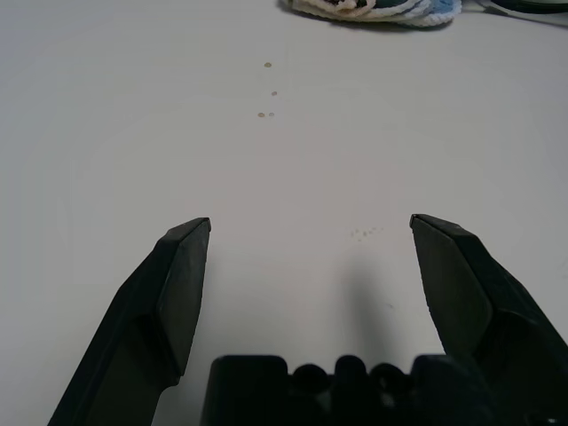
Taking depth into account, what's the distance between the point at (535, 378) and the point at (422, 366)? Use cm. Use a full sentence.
In the real scene, the point at (535, 378) and the point at (422, 366) are separated by 3.0 cm, point to point.

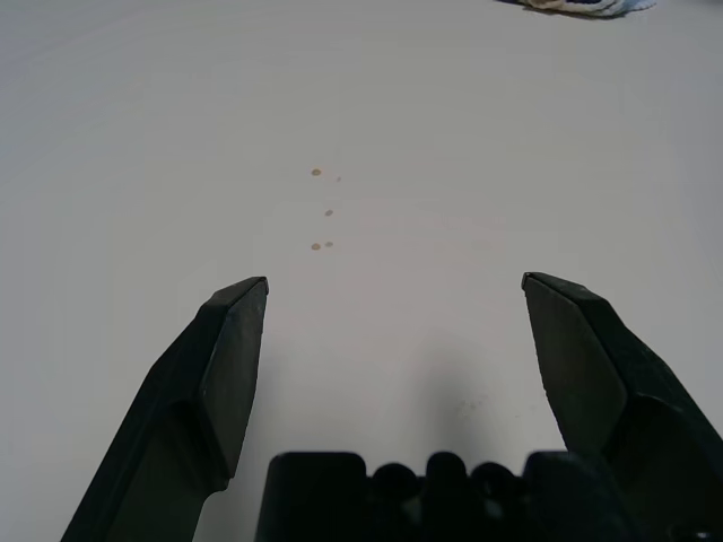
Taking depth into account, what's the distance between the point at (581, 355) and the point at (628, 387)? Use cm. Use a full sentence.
In the real scene, the point at (581, 355) and the point at (628, 387) are separated by 1.6 cm, point to point.

